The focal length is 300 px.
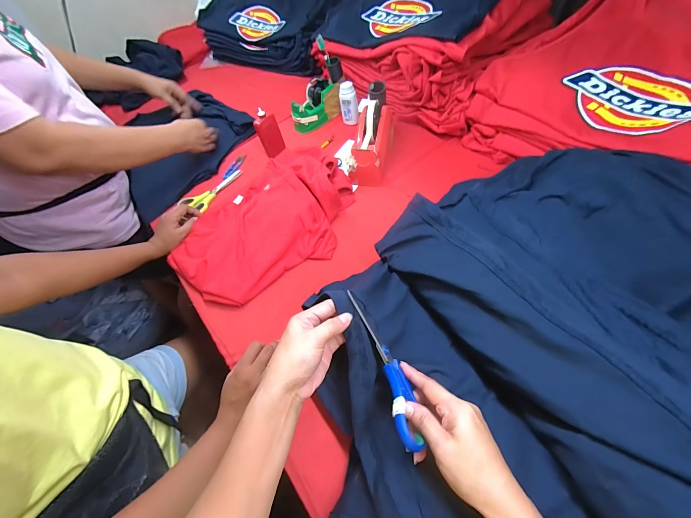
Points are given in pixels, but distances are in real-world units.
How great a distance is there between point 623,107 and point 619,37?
0.15 metres

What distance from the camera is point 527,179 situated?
493mm

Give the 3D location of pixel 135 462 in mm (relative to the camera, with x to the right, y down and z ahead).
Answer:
(-272, 264, 384)

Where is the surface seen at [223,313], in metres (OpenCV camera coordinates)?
(-0.222, 0.100, 0.540)

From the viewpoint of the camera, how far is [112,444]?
1.226 ft

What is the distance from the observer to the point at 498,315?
1.096 ft

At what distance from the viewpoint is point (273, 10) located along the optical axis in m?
1.10

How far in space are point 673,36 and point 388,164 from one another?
54.4 centimetres

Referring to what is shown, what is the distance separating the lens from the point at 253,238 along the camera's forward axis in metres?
0.59

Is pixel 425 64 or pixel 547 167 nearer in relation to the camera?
pixel 547 167

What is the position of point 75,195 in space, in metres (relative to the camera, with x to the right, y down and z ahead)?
(-0.644, -0.151, 0.708)

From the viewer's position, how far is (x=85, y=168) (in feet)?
1.92

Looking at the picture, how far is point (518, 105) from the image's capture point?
23.31 inches

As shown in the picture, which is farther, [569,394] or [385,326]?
[385,326]

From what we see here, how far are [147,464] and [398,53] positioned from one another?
0.90 metres

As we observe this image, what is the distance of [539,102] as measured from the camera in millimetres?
566

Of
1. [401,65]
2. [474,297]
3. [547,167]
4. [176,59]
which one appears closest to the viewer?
[474,297]

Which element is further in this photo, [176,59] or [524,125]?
[176,59]

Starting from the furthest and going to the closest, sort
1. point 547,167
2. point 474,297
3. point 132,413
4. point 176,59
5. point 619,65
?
point 176,59 > point 619,65 > point 547,167 > point 132,413 > point 474,297

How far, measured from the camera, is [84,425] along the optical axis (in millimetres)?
352

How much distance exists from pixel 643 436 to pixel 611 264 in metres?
0.21

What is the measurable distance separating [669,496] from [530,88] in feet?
2.07
